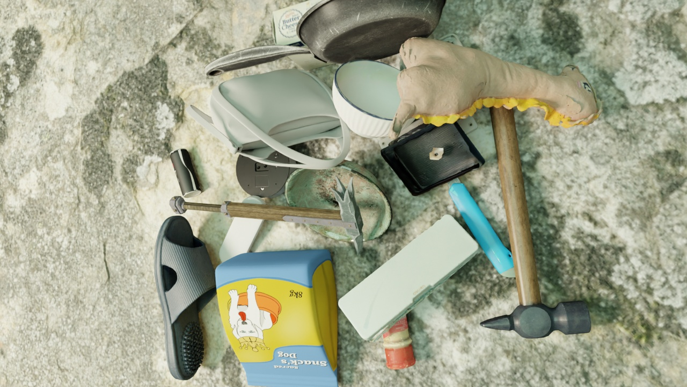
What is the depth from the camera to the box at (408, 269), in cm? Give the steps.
Opposite edges: (352, 324), (467, 231)
Physical size across the view ≈ 20.0 cm
Size in the image = √((467 − 352)² + (324 − 231)²) = 148 px
Focal length ≈ 490 px
Depth = focal length × physical size / size in the image = 490 × 20.0 / 148 = 66.2 cm
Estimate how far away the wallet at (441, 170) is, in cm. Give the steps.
Opposite edges: (396, 174), (466, 134)
Physical size across the view ≈ 11.0 cm
Size in the image = √((466 − 396)² + (174 − 134)²) = 81 px
Depth = focal length × physical size / size in the image = 490 × 11.0 / 81 = 66.5 cm
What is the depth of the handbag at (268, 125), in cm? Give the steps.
Opposite edges: (188, 113), (346, 125)
Physical size across the view ≈ 21.8 cm
Size in the image = √((346 − 188)² + (125 − 113)²) = 158 px
Depth = focal length × physical size / size in the image = 490 × 21.8 / 158 = 67.6 cm
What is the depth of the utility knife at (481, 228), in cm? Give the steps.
Opposite edges: (449, 181), (514, 277)
Physical size across the view ≈ 15.9 cm
Size in the image = √((514 − 449)² + (277 − 181)²) = 116 px
Depth = focal length × physical size / size in the image = 490 × 15.9 / 116 = 67.2 cm
